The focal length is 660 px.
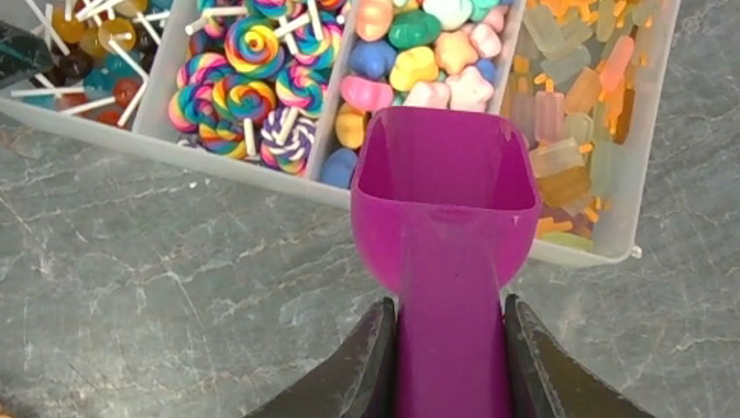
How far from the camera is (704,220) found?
1.103ft

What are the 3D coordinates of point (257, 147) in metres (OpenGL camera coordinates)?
(-0.050, 0.027, -0.310)

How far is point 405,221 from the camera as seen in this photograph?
0.155 meters

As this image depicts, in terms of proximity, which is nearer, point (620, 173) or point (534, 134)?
point (620, 173)

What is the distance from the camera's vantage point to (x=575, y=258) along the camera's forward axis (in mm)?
297

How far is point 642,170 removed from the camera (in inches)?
11.19

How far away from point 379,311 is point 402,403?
0.94 inches

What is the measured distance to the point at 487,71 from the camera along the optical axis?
1.034 ft

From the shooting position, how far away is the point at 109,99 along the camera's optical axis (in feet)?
1.064

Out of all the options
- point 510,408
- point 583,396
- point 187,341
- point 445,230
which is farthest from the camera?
point 187,341

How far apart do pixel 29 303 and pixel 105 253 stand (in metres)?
0.040

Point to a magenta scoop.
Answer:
(443, 200)

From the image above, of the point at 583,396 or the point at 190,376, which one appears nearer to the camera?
the point at 583,396

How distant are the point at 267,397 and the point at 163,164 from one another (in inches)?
4.91

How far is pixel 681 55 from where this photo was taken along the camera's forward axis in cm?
35.0

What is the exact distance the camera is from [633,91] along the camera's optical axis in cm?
30.9

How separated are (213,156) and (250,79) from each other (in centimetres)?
5.2

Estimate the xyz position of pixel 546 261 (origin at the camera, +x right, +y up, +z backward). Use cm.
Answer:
(9.0, -2.6, -32.2)
